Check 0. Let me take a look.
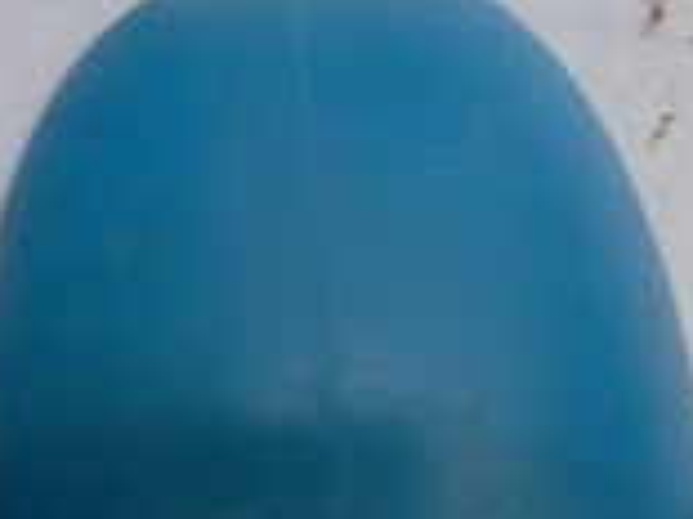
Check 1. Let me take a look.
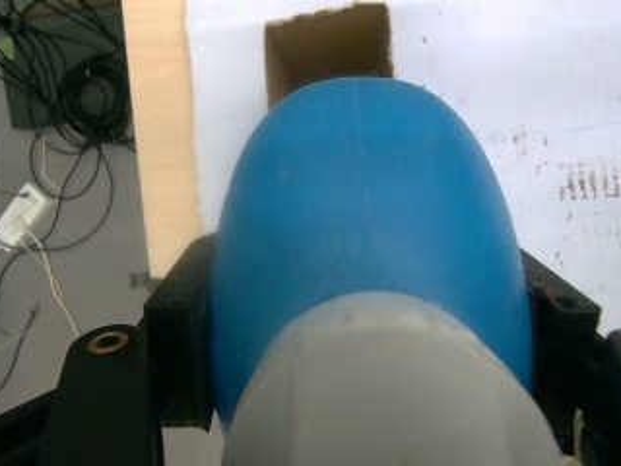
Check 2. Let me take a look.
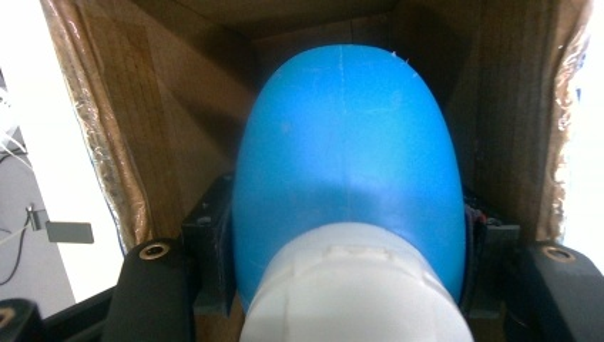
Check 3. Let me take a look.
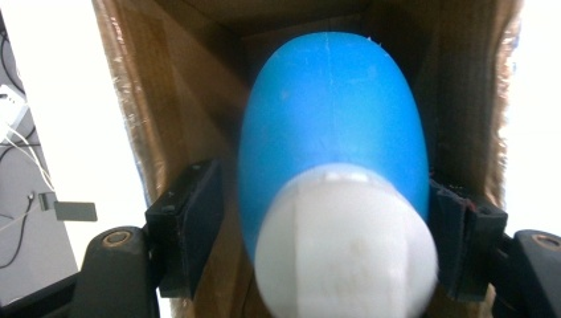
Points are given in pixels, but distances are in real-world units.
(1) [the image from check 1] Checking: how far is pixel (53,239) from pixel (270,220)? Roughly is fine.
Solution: Around 152cm, point to point.
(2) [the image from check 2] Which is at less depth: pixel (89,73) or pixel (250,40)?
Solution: Pixel (89,73), I think.
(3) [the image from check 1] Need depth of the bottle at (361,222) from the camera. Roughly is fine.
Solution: I'd say 7cm.
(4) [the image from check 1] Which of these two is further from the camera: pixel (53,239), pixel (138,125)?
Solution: Pixel (53,239) is more distant.
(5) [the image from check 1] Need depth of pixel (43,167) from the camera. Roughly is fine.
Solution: Roughly 134cm from the viewpoint.
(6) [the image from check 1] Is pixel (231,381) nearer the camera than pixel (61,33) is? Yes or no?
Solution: yes
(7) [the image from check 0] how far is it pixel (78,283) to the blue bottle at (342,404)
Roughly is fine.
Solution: ~2cm
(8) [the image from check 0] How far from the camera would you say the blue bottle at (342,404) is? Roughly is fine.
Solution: The blue bottle at (342,404) sits about 7cm away.
